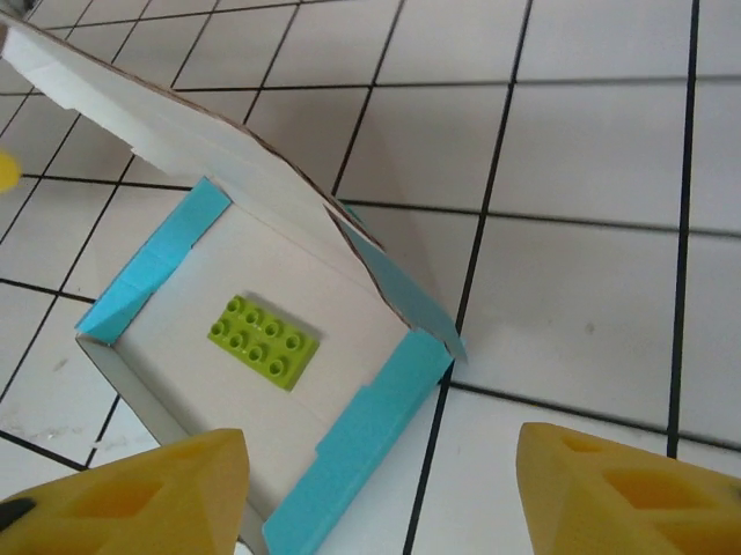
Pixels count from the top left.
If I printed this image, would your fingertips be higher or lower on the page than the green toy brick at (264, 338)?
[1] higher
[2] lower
2

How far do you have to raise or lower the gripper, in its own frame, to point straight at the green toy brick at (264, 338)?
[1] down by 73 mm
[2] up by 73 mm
1

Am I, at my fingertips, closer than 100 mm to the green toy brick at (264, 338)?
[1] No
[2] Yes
1

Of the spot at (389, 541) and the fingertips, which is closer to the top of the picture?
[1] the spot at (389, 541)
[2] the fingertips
2

